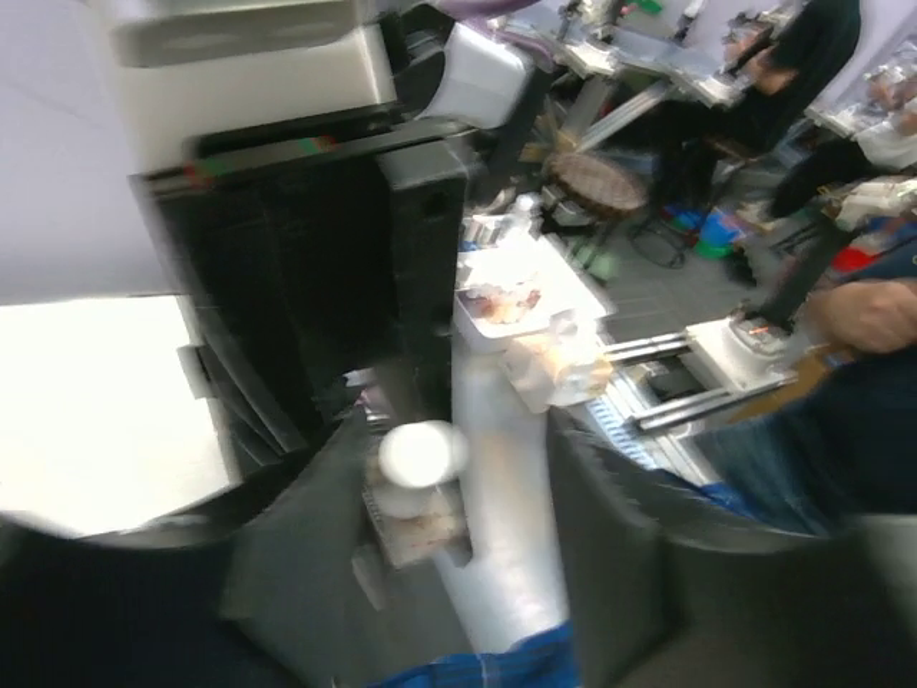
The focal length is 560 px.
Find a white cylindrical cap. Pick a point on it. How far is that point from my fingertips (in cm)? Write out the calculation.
Where the fingertips would meet: at (454, 417), depth ≈ 14.9 cm
White cylindrical cap: at (421, 455), depth ≈ 13.8 cm
Ahead = object depth - fingertip depth = 13.8 - 14.9 = -1.1 cm
Right of the fingertips ≈ -0.8 cm
Down from the fingertips ≈ 0.8 cm
Total distance = √(ahead² + right² + down²) = √((-1.1)² + (-0.8)² + 0.8²) = 1.6 cm
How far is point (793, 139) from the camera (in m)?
2.837
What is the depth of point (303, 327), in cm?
14.9
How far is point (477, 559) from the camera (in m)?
0.604
